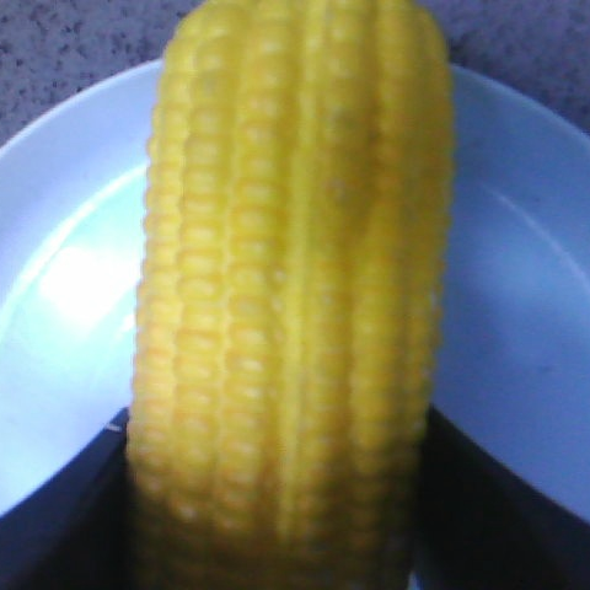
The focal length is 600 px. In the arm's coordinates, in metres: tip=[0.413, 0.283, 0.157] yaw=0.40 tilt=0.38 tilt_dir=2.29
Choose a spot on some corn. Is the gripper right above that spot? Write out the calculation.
Corn: pixel (300, 144)
Going straight down, the gripper lands at: (278, 446)
Gap right in the picture ≈ 0.008 m
Gap up in the picture ≈ 0.051 m
Picture right, in the arm's axes = (cos(yaw), sin(yaw)) = (cos(0.40), sin(0.40)) = (0.921, 0.389)
Picture up, in the arm's axes = (-sin(yaw), cos(yaw)) = (-0.389, 0.921)
Move = gap right * picture right + gap up * picture up = 0.008 * (0.921, 0.389) + 0.051 * (-0.389, 0.921) = (-0.012, 0.050) m
New position = tip + move = (0.413, 0.283) + (-0.012, 0.050) = (0.401, 0.333) m
Length of the move = sqrt((-0.012)^2 + 0.050^2) = 0.051 m
Lined up (within 0.02 m)? 0.051 >= 0.02, so no
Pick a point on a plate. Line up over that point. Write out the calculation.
Plate: pixel (3, 359)
Going straight down, the gripper lands at: (278, 446)
Gap right in the picture ≈ -0.067 m
Gap up in the picture ≈ 0.015 m
Picture right, in the arm's axes = (cos(yaw), sin(yaw)) = (cos(0.40), sin(0.40)) = (0.921, 0.389)
Picture up, in the arm's axes = (-sin(yaw), cos(yaw)) = (-0.389, 0.921)
Move = gap right * picture right + gap up * picture up = -0.067 * (0.921, 0.389) + 0.015 * (-0.389, 0.921) = (-0.068, -0.012) m
New position = tip + move = (0.413, 0.283) + (-0.068, -0.012) = (0.345, 0.271) m
Length of the move = sqrt((-0.068)^2 + (-0.012)^2) = 0.069 m
Lined up already (within 0.02 m)? 0.069 >= 0.02, so no
